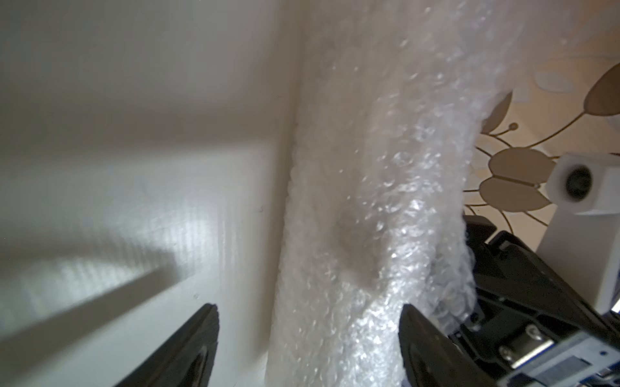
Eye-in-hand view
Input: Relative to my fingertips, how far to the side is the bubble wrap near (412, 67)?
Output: Right by 3.8 cm
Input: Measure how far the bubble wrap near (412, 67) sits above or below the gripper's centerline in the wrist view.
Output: Up by 9.0 cm
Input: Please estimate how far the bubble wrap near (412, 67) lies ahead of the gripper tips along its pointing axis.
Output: Roughly 2.8 cm
